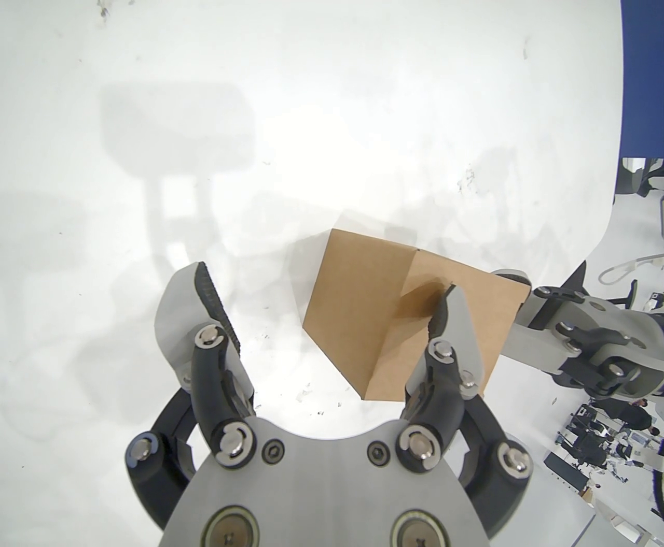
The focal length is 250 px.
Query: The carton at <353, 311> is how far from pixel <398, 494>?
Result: ~3.8 inches
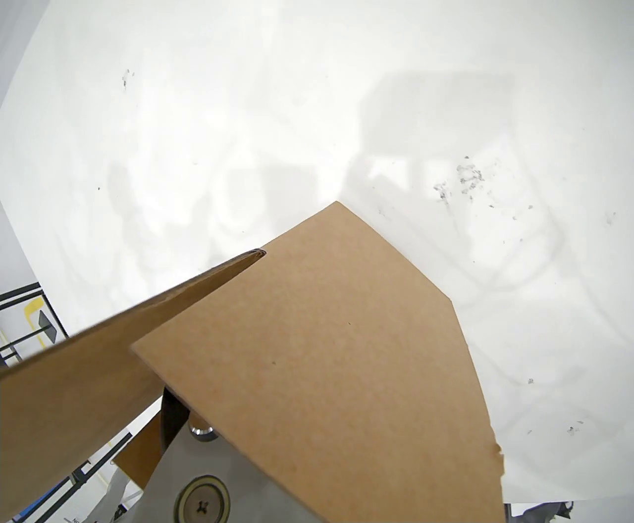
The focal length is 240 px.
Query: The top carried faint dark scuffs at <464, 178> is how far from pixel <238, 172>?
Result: ~5.8 inches
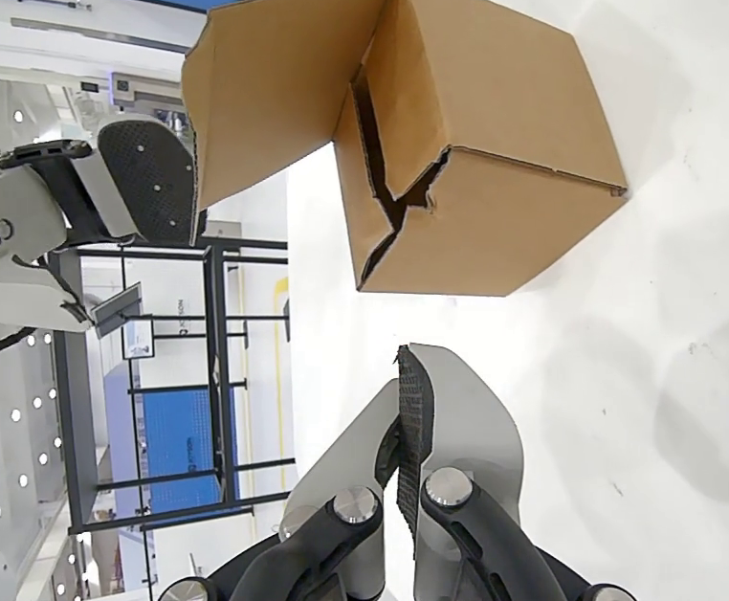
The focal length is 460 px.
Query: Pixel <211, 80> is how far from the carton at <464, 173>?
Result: ~3.4 inches
